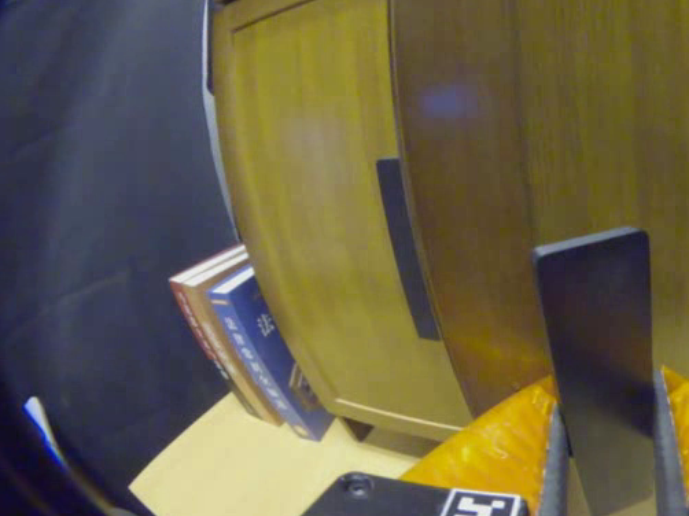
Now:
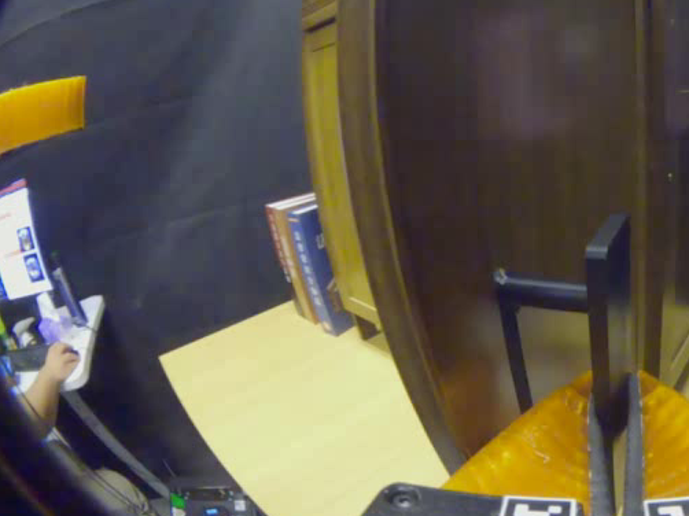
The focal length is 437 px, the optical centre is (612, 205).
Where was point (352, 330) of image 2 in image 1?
[335, 431]
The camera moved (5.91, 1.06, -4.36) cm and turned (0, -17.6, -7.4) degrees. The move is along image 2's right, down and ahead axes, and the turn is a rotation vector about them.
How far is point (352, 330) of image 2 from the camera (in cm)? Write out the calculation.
Same point in image 1: (335, 431)
Lens distortion: too large to triangulate
Depth by eye: about 18.7 cm
